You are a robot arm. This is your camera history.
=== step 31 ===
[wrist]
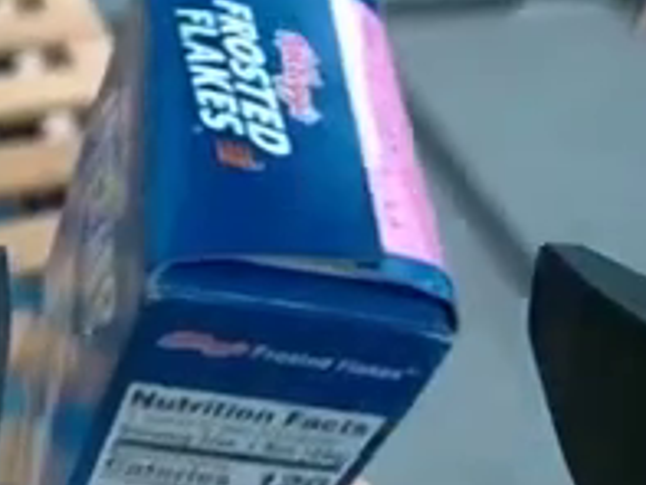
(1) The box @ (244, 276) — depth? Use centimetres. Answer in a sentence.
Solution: The box @ (244, 276) has a depth from the camera of 13.3 centimetres.
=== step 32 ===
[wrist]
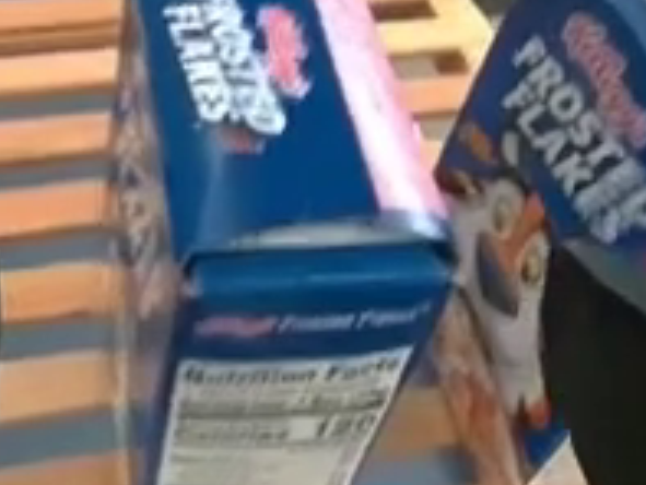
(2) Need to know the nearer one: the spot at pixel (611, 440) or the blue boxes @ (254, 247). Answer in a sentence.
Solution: Between the spot at pixel (611, 440) and the blue boxes @ (254, 247), the one closer to the camera is the spot at pixel (611, 440).
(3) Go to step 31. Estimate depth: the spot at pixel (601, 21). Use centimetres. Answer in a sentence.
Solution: From where the picture was taken, the spot at pixel (601, 21) is about 243.8 centimetres away.
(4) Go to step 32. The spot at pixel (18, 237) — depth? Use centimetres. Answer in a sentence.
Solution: From where the picture was taken, the spot at pixel (18, 237) is about 28.8 centimetres away.
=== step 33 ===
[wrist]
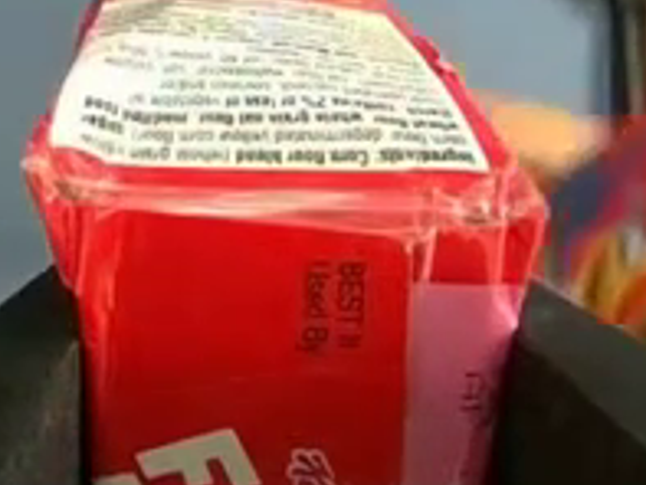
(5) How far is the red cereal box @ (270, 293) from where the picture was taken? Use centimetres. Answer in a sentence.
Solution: The depth of the red cereal box @ (270, 293) is 8.2 centimetres.
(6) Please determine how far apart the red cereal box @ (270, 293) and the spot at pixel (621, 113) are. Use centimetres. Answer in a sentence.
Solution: The straight-line distance between the red cereal box @ (270, 293) and the spot at pixel (621, 113) is 56.4 centimetres.
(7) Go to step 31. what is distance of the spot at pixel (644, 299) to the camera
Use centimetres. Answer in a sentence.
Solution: The camera sees the spot at pixel (644, 299) at a depth of 9.4 centimetres.
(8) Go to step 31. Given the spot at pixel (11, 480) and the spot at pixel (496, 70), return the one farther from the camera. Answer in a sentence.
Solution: Of the pair the spot at pixel (11, 480) and the spot at pixel (496, 70), the one farther out is the spot at pixel (496, 70).
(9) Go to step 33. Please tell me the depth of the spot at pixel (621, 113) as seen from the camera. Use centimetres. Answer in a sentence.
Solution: Measured from the camera, the spot at pixel (621, 113) is 61.4 centimetres away.
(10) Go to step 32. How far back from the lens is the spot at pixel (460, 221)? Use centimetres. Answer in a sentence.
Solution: The picture puts the spot at pixel (460, 221) at a depth of 26.3 centimetres.
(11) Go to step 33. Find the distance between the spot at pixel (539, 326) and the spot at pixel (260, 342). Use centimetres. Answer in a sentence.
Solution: The vector from the spot at pixel (539, 326) to the spot at pixel (260, 342) has a length of 2.2 centimetres.
